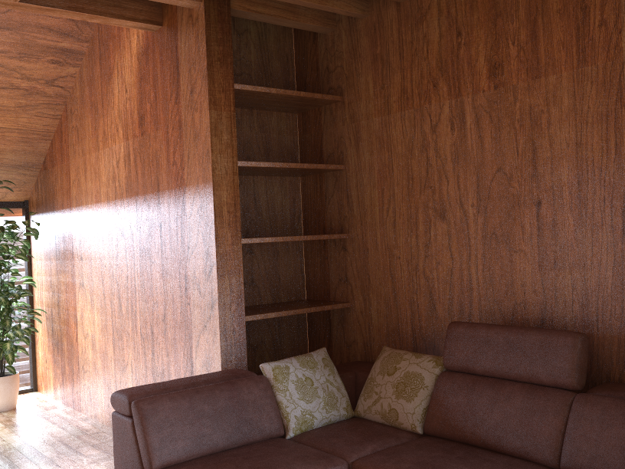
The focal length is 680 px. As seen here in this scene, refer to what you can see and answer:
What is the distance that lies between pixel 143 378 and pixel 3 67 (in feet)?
7.09

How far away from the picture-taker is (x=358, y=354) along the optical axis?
3.71 meters

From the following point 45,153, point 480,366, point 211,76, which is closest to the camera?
point 480,366

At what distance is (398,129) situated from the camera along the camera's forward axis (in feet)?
11.2

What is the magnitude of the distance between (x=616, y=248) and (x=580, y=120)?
52cm

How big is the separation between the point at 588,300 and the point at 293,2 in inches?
75.9

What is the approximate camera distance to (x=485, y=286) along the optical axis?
3.03 metres

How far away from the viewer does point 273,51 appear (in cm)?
398

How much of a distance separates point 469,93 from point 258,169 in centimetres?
114

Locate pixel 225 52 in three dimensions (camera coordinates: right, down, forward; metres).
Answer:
(-0.42, -0.88, 3.29)

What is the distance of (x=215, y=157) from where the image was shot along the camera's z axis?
3.23 m

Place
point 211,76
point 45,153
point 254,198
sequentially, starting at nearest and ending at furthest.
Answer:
1. point 211,76
2. point 254,198
3. point 45,153

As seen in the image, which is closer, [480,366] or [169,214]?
[480,366]

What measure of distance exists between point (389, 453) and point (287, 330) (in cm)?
148

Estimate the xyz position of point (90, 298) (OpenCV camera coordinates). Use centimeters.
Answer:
(-148, 43, 454)

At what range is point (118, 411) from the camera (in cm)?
277

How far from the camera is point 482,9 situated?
2.98 m

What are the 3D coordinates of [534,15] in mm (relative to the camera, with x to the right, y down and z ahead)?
(911, -899, 2784)

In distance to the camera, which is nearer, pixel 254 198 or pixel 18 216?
pixel 254 198

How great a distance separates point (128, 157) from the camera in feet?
13.0

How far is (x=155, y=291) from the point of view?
3.75 m

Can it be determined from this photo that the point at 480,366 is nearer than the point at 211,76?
Yes

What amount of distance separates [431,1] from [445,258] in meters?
1.22
